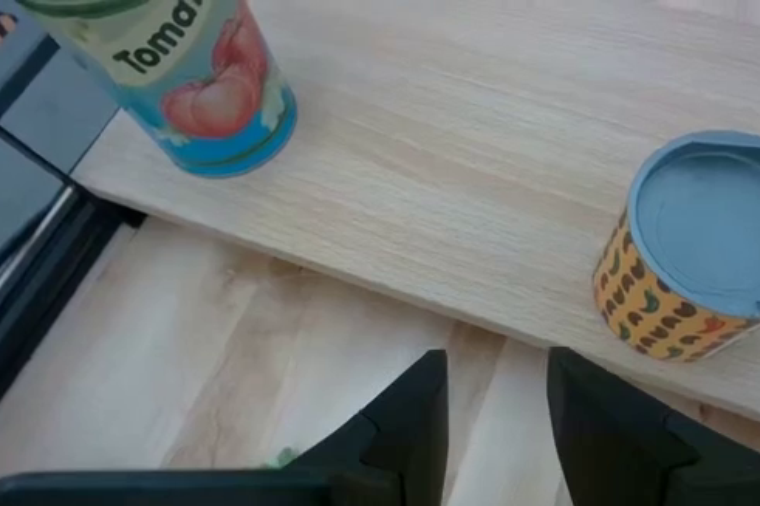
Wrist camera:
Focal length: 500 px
**Question:** In its own camera frame, must the tool tip rise or drop to point straight at the mid-board can @ (720, 246)?
**Answer:** up

**Question:** Along the approach vector, what's the offset from the TCP to the mid-board can @ (720, 246)?
**Answer:** 0.056 metres

**Question:** Does the mid-board can @ (720, 246) lie on the left-hand or right-hand side of the gripper?
**Answer:** right

